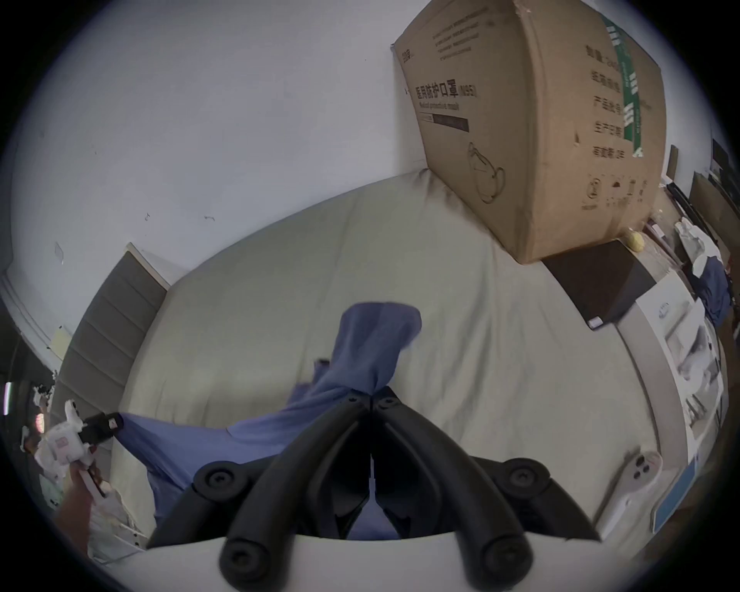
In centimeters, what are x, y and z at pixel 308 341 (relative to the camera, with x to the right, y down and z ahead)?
(-10.5, 7.7, 36.1)

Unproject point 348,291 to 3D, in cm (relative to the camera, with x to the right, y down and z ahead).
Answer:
(-3.9, -0.9, 40.9)

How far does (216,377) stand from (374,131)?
0.86 meters

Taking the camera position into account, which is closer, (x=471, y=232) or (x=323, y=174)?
(x=471, y=232)

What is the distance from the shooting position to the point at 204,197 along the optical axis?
0.69m

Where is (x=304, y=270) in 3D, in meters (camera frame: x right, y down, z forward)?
(-0.153, -0.062, 0.501)

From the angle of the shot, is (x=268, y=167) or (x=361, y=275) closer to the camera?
(x=361, y=275)

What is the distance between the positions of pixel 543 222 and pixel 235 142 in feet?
3.04

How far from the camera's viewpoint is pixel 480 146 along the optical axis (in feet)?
1.04

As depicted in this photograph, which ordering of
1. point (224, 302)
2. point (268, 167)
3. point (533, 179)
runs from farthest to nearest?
point (268, 167) → point (224, 302) → point (533, 179)

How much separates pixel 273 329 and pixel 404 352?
26.3cm

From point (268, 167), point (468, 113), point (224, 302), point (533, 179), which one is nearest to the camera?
point (533, 179)

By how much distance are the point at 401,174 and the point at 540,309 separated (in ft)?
2.24

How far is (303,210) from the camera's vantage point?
0.78 m

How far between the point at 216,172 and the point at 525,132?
955 mm

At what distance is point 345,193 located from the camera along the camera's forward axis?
763mm

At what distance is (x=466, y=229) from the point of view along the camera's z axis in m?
0.43

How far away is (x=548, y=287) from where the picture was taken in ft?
0.93

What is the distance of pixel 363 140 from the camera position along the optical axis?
0.65 metres

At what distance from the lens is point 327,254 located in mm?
514

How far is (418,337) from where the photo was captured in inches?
12.01

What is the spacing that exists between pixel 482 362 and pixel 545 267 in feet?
0.73

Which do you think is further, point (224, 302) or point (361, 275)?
point (224, 302)
